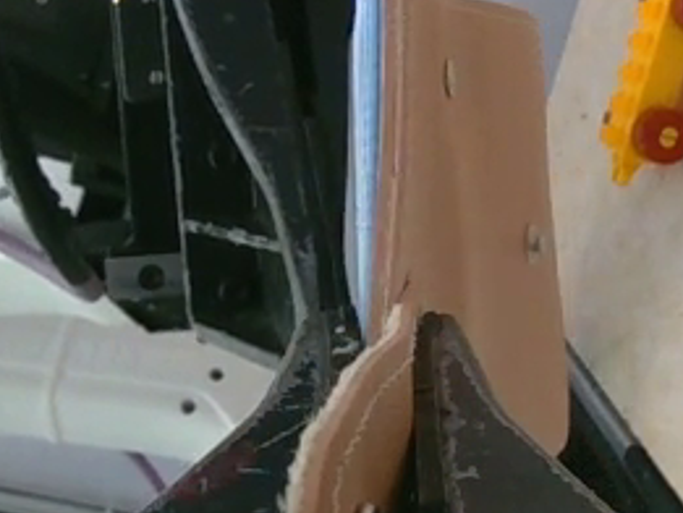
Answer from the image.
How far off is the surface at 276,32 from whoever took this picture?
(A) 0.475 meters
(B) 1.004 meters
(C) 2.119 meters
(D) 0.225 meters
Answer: (D)
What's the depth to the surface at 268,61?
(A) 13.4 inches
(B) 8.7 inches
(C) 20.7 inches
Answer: (B)
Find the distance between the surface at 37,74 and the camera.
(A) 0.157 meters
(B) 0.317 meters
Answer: (B)
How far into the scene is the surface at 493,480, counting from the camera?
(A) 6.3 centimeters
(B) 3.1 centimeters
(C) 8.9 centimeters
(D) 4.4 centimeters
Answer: (C)
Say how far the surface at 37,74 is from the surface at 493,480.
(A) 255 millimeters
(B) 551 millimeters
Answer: (A)
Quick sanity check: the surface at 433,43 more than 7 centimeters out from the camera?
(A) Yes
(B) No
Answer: (A)
